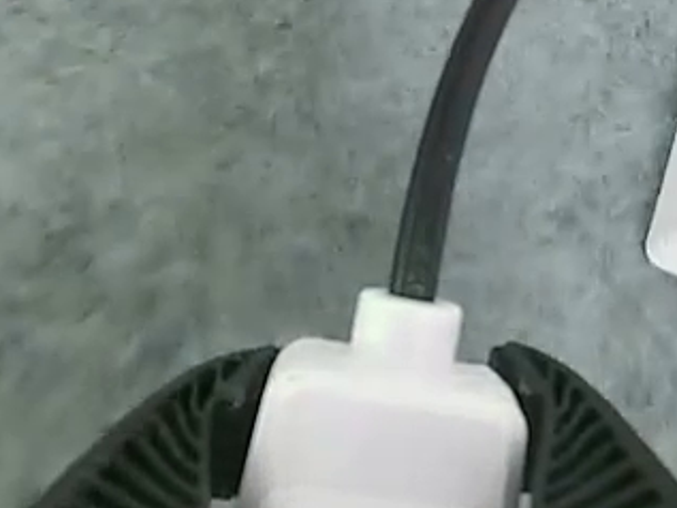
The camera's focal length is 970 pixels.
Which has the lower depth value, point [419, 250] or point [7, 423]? point [419, 250]
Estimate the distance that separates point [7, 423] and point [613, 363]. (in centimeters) 11.2
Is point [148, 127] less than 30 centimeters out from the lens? Yep.
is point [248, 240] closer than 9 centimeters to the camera Nope.
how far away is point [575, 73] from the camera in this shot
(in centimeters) 20.2
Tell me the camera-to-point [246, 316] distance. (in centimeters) 17.7
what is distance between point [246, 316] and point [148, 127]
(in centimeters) 4.0
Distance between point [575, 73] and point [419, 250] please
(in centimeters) 9.7
